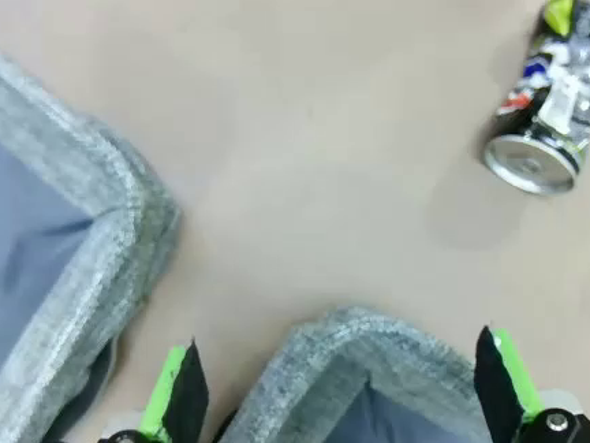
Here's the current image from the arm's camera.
From where this photo was taken, how far away is the spot at (470, 37)?
Around 27.5 cm
From where this photo was taken, how far away is the spot at (336, 19)?
Around 26.9 cm
From where this photo was taken, how far away is the spot at (119, 85)?
Around 25.5 cm
From where this photo was taken, how far away is the spot at (374, 226)?
Around 25.5 cm
From where this photo was taken, how far away is the spot at (381, 183)?
Around 25.9 cm
From where this photo was taken, how far away is the spot at (589, 122)?
Around 22.6 cm
